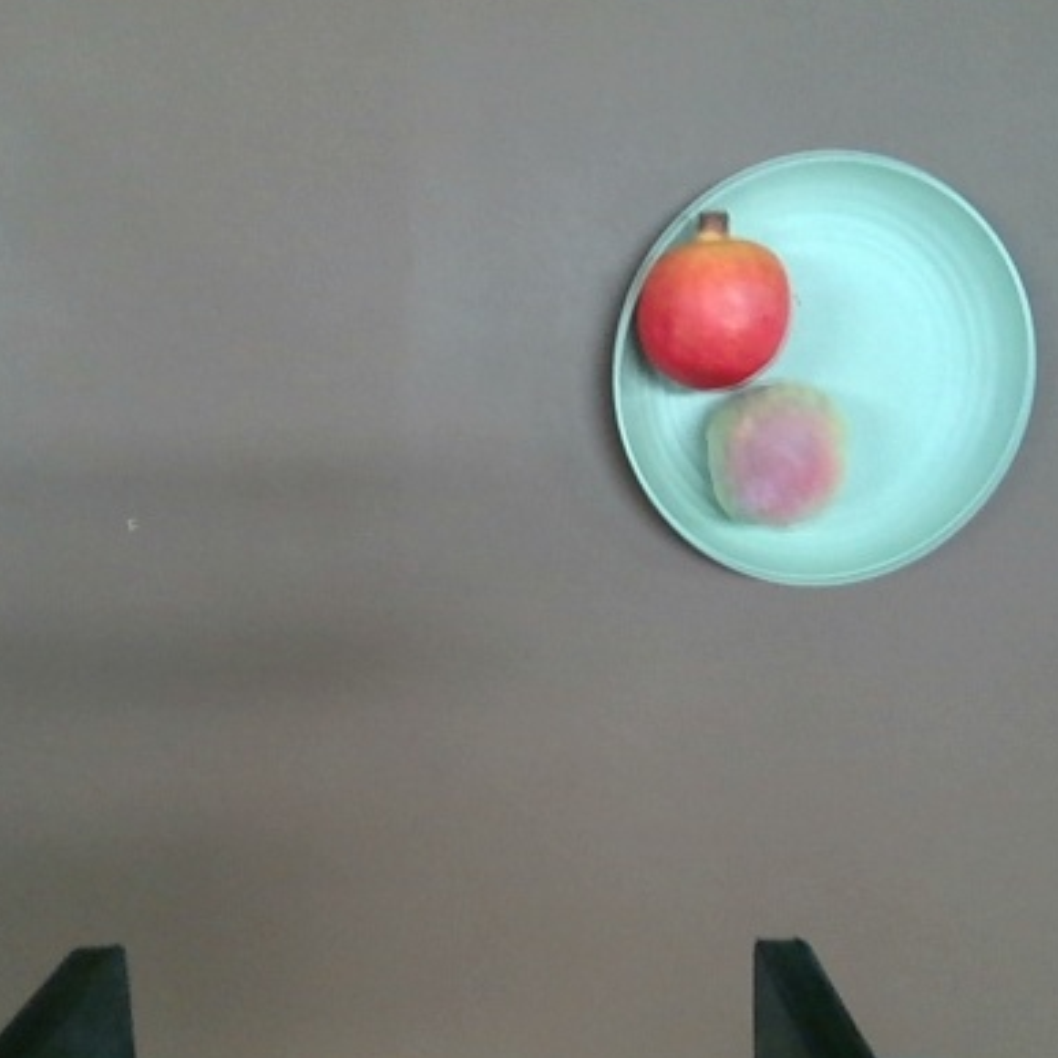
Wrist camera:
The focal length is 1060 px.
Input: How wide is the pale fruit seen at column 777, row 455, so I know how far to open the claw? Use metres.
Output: around 0.068 metres
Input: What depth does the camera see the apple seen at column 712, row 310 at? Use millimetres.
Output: around 530 millimetres
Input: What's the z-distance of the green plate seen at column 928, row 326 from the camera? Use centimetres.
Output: around 57.8 centimetres
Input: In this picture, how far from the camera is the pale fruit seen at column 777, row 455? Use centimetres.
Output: around 54.1 centimetres
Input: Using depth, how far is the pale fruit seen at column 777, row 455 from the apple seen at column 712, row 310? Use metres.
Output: around 0.081 metres
